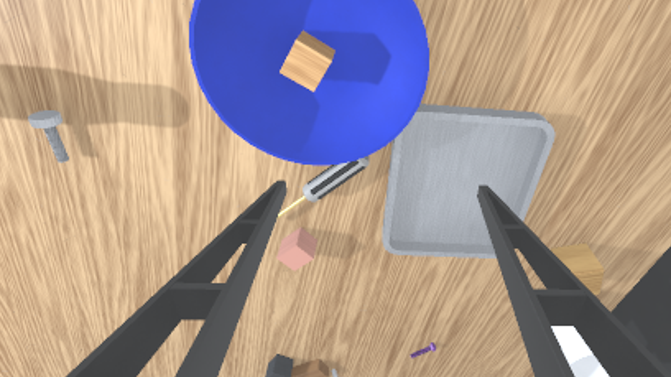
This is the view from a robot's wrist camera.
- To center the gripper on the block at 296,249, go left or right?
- Hmm, left.
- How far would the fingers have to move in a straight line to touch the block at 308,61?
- approx 13.5 cm
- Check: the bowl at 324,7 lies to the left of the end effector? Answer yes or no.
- yes
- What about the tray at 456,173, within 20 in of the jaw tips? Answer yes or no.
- yes
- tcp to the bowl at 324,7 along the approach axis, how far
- 14.9 cm along the approach axis.
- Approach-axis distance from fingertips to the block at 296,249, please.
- Approx. 13.3 cm.
